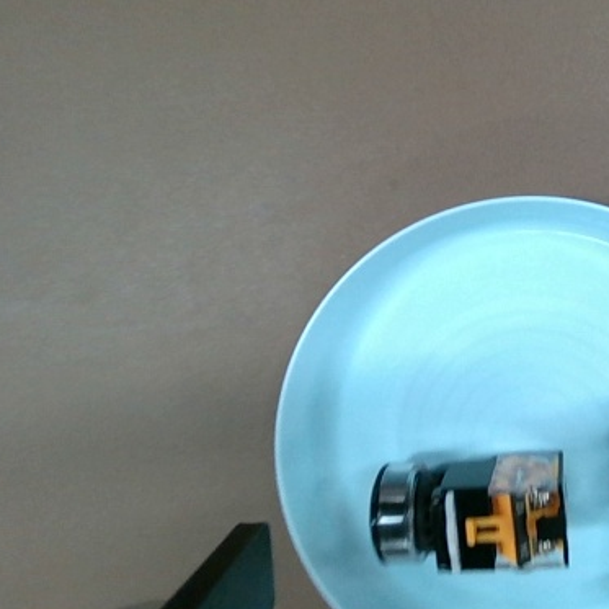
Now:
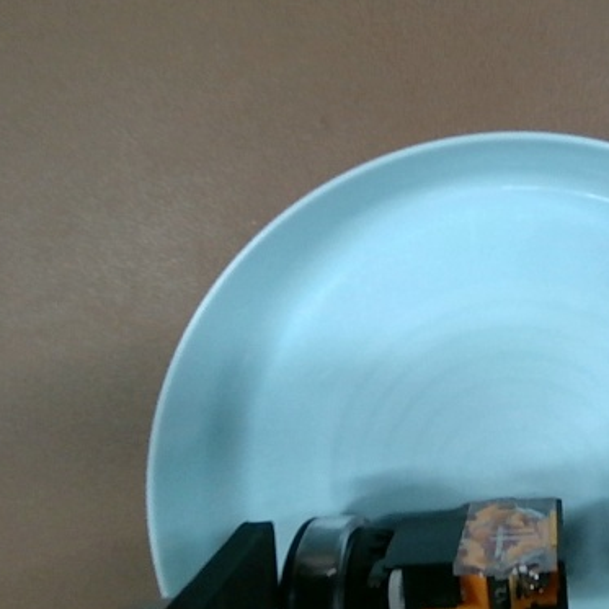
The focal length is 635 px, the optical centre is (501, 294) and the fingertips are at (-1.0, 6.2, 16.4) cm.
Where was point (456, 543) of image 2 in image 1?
[489, 475]
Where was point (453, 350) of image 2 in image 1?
[484, 346]
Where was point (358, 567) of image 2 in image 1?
[422, 494]
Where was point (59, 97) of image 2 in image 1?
[205, 169]
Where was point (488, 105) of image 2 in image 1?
[507, 173]
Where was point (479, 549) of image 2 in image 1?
[505, 480]
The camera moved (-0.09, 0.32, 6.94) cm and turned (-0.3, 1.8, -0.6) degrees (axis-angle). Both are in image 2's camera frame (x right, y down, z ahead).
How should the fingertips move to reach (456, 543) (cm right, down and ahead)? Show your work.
Match in image 1: (489, 475)
Lens distortion: small
Without the rotation = (489, 475) rotated by (0.3, -1.8, 0.6) degrees = (467, 471)
Parallax in y = 471 - 543 = -72 px
Pixels from centre = 471 - 294 = 177 px
Depth = (focal length * move down - pixels from centre * move ahead) / parallax = (635 * 0.32 - 177 * 6.94) / (-72) = (203.2 - 1228.38) / (-72) = -1025.18 / (-72) = 14.2 cm
Right of the camera = (x - centre x) * depth / focal length = (456 - 501) * 14.2 / 635 = -1.0 cm
Down from the camera = (y - centre y) * depth / focal length = (543 - 294) * 14.2 / 635 = 5.6 cm
Offset = (right, down, depth) - fingertips = (-1.0, 5.6, 14.2) - (-1.0, 6.2, 16.4) = (0.0, -0.6, -2.2) cm
Between the fingers? yes
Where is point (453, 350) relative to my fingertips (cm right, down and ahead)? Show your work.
Match in image 1: (484, 346)
Lens distortion: small, but the parallax is too slight for a reliable depth
Estimated depth: about 16.9 cm
Right of the camera = (x - centre x) * depth / focal length = (453 - 501) * 16.9 / 635 = -1.3 cm
Down from the camera = (y - centre y) * depth / focal length = (350 - 294) * 16.9 / 635 = 1.5 cm
Offset = (right, down, depth) - fingertips = (-1.3, 1.5, 16.9) - (-1.0, 6.2, 16.4) = (-0.3, -4.7, 0.5) cm
Between the fingers? no
